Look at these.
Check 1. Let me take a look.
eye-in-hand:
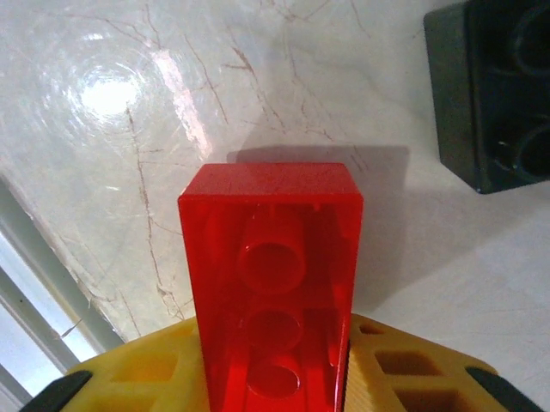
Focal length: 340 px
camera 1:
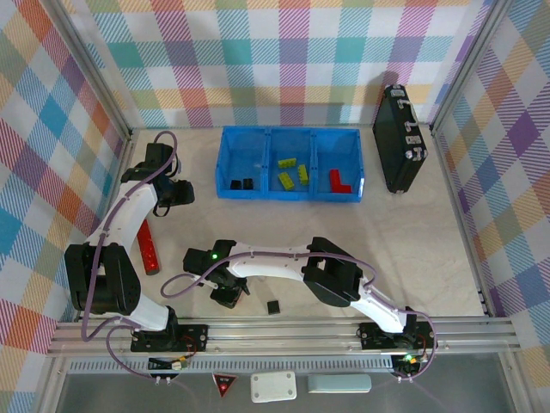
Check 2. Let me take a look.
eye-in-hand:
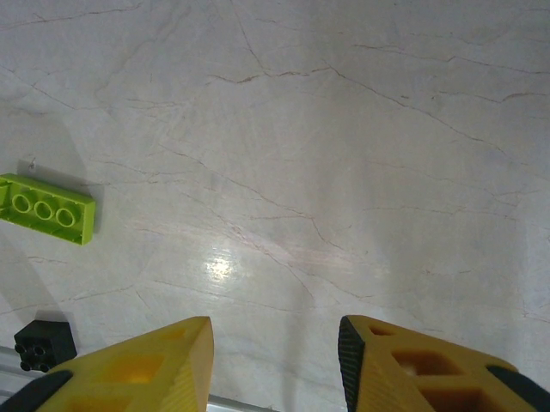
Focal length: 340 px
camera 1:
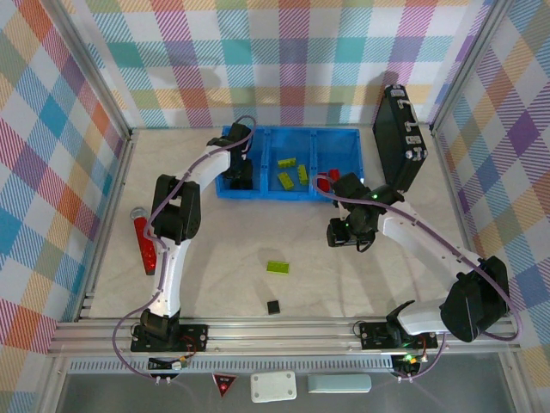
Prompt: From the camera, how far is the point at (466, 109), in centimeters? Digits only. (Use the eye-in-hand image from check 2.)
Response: 17.7

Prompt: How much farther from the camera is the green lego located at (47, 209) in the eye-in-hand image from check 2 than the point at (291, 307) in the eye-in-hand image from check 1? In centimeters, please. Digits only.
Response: 15.9

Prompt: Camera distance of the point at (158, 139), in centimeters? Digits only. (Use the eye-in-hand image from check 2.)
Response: 20.8

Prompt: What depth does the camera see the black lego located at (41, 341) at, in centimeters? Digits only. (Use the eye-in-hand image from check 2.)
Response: 25.0

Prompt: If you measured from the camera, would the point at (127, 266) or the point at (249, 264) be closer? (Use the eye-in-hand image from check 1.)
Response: point at (249, 264)

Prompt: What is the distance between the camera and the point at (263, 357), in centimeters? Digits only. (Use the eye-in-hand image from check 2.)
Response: 24.6

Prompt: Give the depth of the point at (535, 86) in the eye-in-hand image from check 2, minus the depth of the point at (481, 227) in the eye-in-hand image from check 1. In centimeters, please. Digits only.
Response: 8.7

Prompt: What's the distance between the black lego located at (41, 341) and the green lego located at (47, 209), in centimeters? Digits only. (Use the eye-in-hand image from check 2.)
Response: 10.4

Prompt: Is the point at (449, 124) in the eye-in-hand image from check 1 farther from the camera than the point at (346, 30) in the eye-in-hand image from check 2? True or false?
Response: False.

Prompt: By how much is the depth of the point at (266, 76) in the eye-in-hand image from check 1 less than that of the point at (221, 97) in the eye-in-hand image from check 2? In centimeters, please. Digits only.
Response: 12.3

